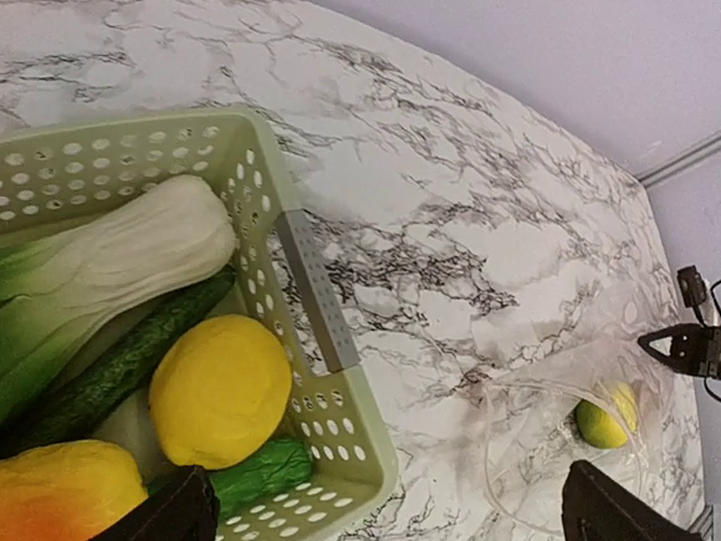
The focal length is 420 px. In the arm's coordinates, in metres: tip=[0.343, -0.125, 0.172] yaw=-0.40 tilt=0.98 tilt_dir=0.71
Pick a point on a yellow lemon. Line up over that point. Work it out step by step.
Yellow lemon: pixel (220, 387)
Going straight down, the gripper lands at: (247, 463)
Error right in the picture ~ -0.023 m
Error up in the picture ~ 0.035 m
Picture right, in the arm's axes = (cos(yaw), sin(yaw)) = (cos(-0.40), sin(-0.40)) = (0.921, -0.389)
Picture up, in the arm's axes = (-sin(yaw), cos(yaw)) = (0.389, 0.921)
Move = error right * picture right + error up * picture up = -0.023 * (0.921, -0.389) + 0.035 * (0.389, 0.921) = (-0.008, 0.041) m
Goal = tip + move = (0.343, -0.125) + (-0.008, 0.041) = (0.335, -0.084) m
Length of the move = sqrt((-0.008)**2 + 0.041**2) = 0.042 m
Lined up already (within 0.02 m)? 0.042 >= 0.02, so no
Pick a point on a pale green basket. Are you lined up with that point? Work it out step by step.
Pale green basket: pixel (49, 178)
Going straight down, the gripper lands at: (247, 463)
Error right in the picture ~ -0.129 m
Error up in the picture ~ 0.121 m
Picture right, in the arm's axes = (cos(yaw), sin(yaw)) = (cos(-0.40), sin(-0.40)) = (0.921, -0.389)
Picture up, in the arm's axes = (-sin(yaw), cos(yaw)) = (0.389, 0.921)
Move = error right * picture right + error up * picture up = -0.129 * (0.921, -0.389) + 0.121 * (0.389, 0.921) = (-0.072, 0.162) m
Goal = tip + move = (0.343, -0.125) + (-0.072, 0.162) = (0.271, 0.037) m
Length of the move = sqrt((-0.072)**2 + 0.162**2) = 0.177 m
Lined up (within 0.02 m)? 0.177 >= 0.02, so no
